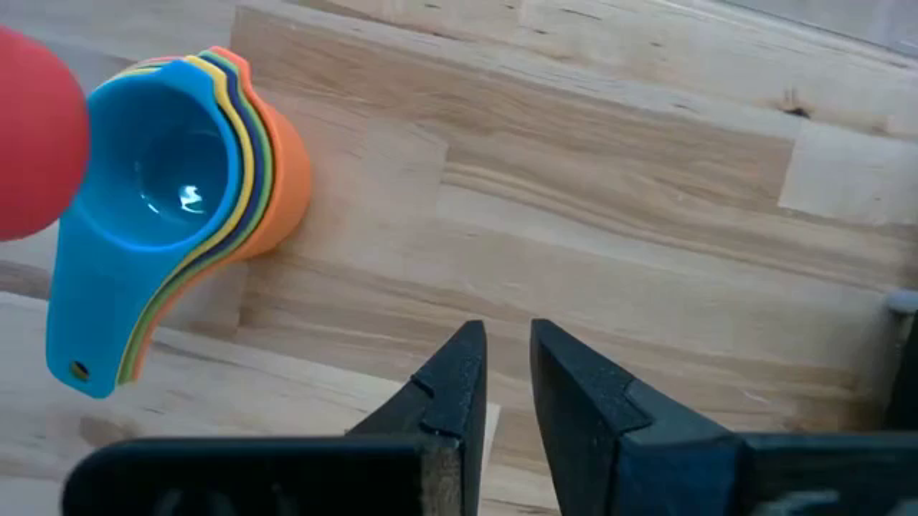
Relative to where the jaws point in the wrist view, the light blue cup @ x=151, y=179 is 0.7 in up.
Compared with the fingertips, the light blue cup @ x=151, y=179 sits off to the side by 5.9 in left.
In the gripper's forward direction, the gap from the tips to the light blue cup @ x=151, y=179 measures 4.1 in.
